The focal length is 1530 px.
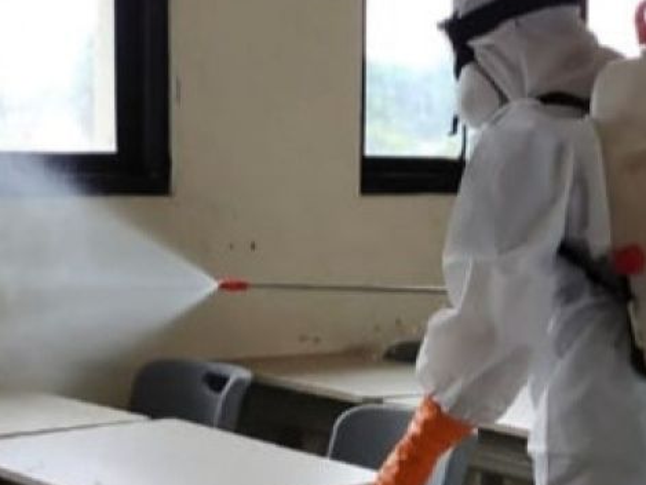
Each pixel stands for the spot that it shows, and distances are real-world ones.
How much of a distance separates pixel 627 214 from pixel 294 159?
1.71 metres

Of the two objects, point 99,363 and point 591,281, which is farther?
point 99,363

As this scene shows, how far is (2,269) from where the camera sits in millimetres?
3751

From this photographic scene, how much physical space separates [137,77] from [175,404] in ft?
2.80

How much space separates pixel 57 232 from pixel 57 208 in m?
0.06

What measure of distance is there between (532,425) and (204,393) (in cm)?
98

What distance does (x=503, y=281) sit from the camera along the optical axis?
2.52 metres

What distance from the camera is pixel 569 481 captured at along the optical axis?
2652 mm

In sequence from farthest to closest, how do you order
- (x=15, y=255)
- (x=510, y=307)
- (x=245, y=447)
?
(x=15, y=255)
(x=245, y=447)
(x=510, y=307)

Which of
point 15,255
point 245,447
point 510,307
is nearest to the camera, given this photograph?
point 510,307

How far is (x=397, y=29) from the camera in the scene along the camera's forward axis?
442 centimetres

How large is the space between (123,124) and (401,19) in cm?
92

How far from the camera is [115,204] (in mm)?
3901

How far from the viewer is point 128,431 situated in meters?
3.12

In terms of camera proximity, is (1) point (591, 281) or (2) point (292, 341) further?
(2) point (292, 341)

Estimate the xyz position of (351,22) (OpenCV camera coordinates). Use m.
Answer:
(0.08, -0.61, 4.23)

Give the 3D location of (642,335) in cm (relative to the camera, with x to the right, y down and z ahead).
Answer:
(54, 16, 254)

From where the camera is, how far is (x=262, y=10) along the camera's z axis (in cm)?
408

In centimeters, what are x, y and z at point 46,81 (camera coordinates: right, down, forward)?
(-69, -40, 389)

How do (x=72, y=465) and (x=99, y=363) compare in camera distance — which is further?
(x=99, y=363)

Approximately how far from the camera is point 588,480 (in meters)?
2.62

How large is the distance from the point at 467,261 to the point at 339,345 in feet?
5.79

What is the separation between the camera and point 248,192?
4098 millimetres
